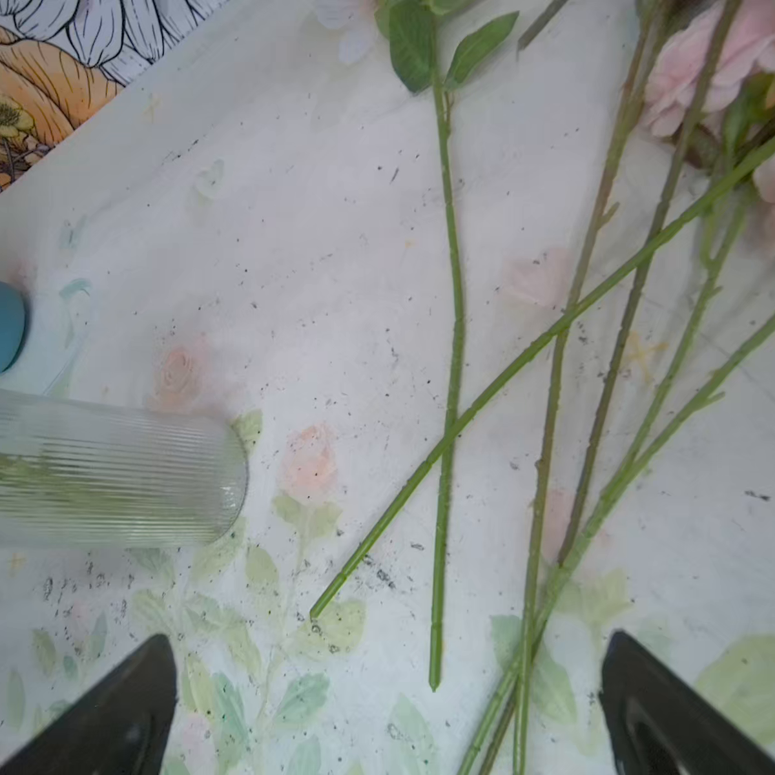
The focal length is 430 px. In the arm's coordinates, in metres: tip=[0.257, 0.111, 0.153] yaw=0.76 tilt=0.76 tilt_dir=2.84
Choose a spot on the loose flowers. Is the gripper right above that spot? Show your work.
Loose flowers: pixel (457, 336)
Going straight down, the gripper lands at: (511, 559)
Offset right in the picture: about -0.025 m
Offset up in the picture: about 0.116 m
Picture right, in the arm's axes = (cos(yaw), sin(yaw)) = (cos(0.76), sin(0.76)) = (0.725, 0.689)
Picture up, in the arm's axes = (-sin(yaw), cos(yaw)) = (-0.689, 0.725)
Move = offset right * picture right + offset up * picture up = -0.025 * (0.725, 0.689) + 0.116 * (-0.689, 0.725) = (-0.098, 0.067) m
Goal = tip + move = (0.257, 0.111) + (-0.098, 0.067) = (0.159, 0.178) m
Distance to move = sqrt((-0.098)^2 + 0.067^2) = 0.119 m
Lined up (within 0.02 m)? 0.119 >= 0.02, so no
